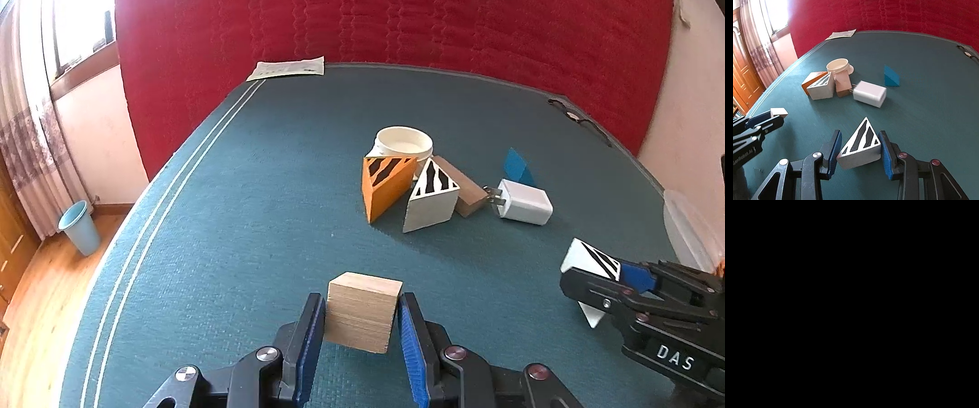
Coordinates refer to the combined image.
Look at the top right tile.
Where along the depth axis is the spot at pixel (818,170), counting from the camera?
The spot at pixel (818,170) sits about 2.5 in away.
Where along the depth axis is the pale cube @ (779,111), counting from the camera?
The pale cube @ (779,111) sits about 6.2 in away.
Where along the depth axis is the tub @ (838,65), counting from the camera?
The tub @ (838,65) sits about 9.8 in away.
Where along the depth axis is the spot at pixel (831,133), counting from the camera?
The spot at pixel (831,133) sits about 6.0 in away.
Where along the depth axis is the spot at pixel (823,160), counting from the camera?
The spot at pixel (823,160) sits about 2.8 in away.
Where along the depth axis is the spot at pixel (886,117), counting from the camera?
The spot at pixel (886,117) sits about 6.1 in away.
